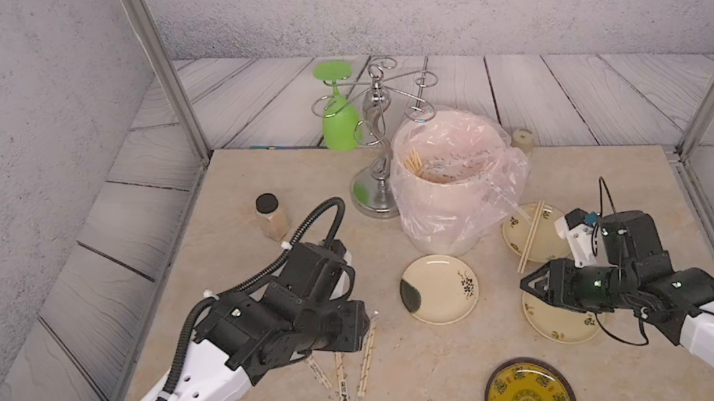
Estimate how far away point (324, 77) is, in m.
0.98
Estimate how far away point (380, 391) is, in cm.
86.8
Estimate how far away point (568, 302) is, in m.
0.70
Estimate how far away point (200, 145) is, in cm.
123.7
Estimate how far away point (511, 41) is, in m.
1.06
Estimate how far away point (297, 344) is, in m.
0.55
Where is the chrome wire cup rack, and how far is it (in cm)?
(381, 83), 92.5 cm
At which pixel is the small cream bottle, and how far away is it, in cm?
(524, 137), 111.1 cm
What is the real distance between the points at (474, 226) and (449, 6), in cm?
44.1
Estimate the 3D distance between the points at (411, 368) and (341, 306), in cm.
29.0
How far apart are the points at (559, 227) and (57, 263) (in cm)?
75.7
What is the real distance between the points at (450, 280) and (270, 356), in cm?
52.9
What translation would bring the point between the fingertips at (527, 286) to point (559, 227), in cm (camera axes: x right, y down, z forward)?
4.2, -9.6, -2.8
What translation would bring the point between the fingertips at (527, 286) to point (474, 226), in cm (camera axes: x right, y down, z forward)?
-7.4, -8.9, 7.7
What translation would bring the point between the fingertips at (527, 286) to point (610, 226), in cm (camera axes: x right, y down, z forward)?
7.1, -10.7, -15.9
